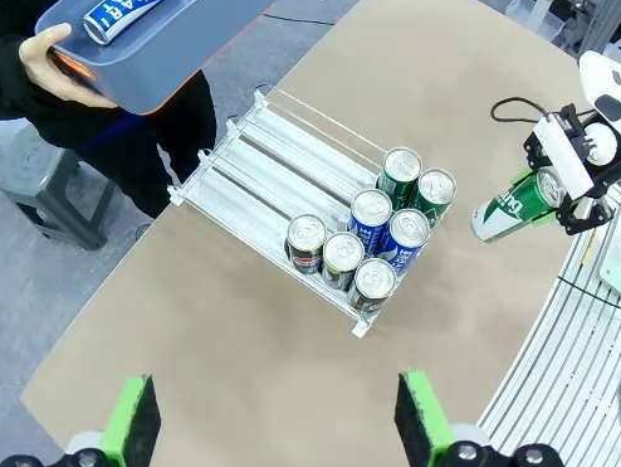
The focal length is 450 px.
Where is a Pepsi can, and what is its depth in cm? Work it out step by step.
Location: (406, 237)
Edges: (388, 229), (418, 250)
Size in the image = √((418 - 388)² + (250 - 229)²) = 37 px
Real size ≈ 4.5 cm
Distance = focal length · real size / size in the image = 450 · 4.5 / 37 = 54.7 cm
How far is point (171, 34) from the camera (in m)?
0.44
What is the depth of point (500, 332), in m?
0.63
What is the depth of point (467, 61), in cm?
78.9
